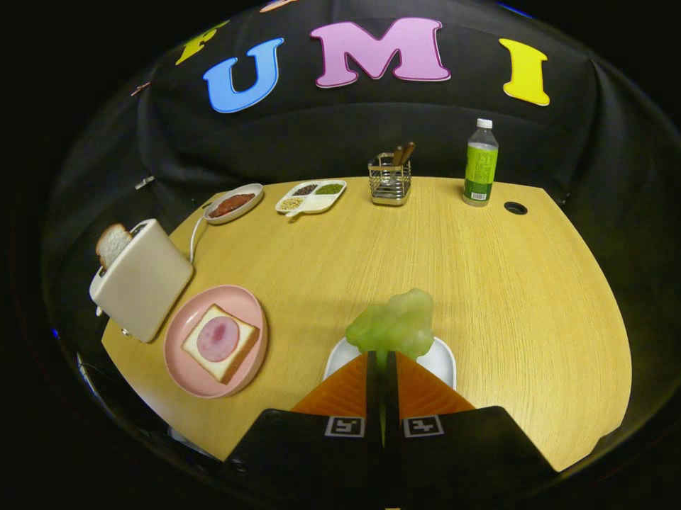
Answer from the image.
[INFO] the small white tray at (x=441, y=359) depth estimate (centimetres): 20.1
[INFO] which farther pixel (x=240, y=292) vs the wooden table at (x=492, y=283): pixel (x=240, y=292)
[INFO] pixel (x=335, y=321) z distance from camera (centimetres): 28.9
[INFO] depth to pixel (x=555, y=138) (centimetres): 38.3
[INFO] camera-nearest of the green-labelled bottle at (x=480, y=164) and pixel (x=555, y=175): green-labelled bottle at (x=480, y=164)
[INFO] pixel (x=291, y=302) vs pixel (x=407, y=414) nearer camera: pixel (x=407, y=414)
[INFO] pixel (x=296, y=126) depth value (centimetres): 59.2
